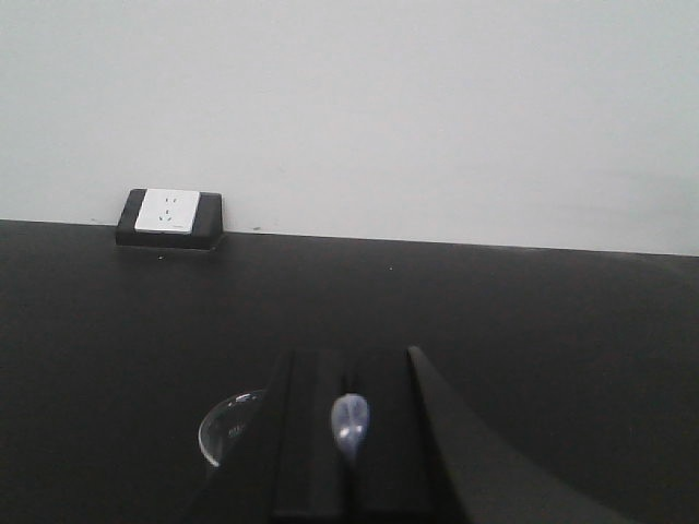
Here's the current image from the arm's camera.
Prompt: Please tell me the depth of the spot at x=579, y=174 as seen from the camera. (Unit: m) Use a full sentence.
Response: The spot at x=579, y=174 appears at a camera distance of 0.880 meters.

Prompt: I'm trying to figure out if the spot at x=238, y=135 or the spot at x=43, y=473 is closer to the camera. Which? Use a full sentence.
Response: Checking the spot at x=238, y=135 against the spot at x=43, y=473, the one with less depth is the spot at x=43, y=473.

Prompt: What depth does the camera see the spot at x=122, y=195 at, in m? Use a full sentence.
Response: The distance between the lens and the spot at x=122, y=195 is 0.890 meters.

Prompt: In the actual world, the spot at x=579, y=174 is how far from the spot at x=166, y=497, in m? Use a full sentence.
Response: Between the spot at x=579, y=174 and the spot at x=166, y=497, the distance is 0.762 meters.

Prompt: Which is farther away in this picture, the spot at x=166, y=497 or the spot at x=18, y=179? Use a full sentence.
Response: From the camera's viewpoint, the farther of the spot at x=166, y=497 and the spot at x=18, y=179 is the spot at x=18, y=179.

Prompt: Distance from camera to the spot at x=557, y=83: does it exceed 0.5 meters?
Response: Yes

Prompt: Tell me the distance between the spot at x=557, y=83 and the spot at x=18, y=179. (Unit: m) Use a full sentence.
Response: The spot at x=18, y=179 lies at a distance from the spot at x=557, y=83 of about 0.865 meters.

